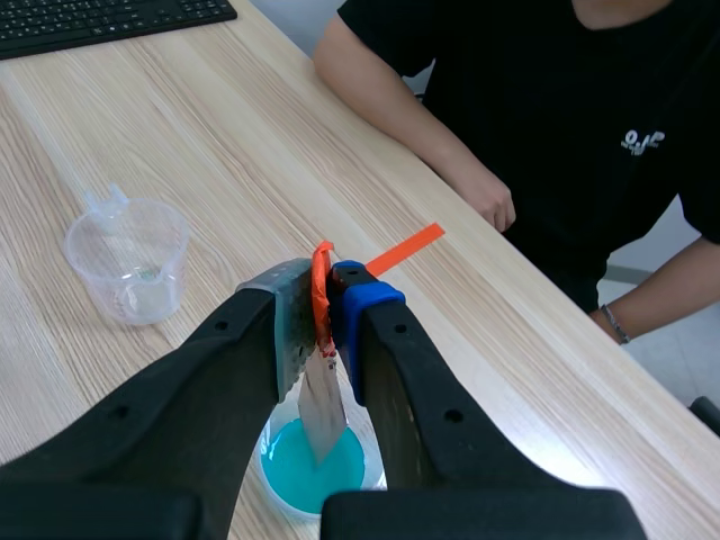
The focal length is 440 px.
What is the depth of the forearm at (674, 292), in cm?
56.5
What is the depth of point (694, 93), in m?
0.504
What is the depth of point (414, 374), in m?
0.075
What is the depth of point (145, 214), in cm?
40.8
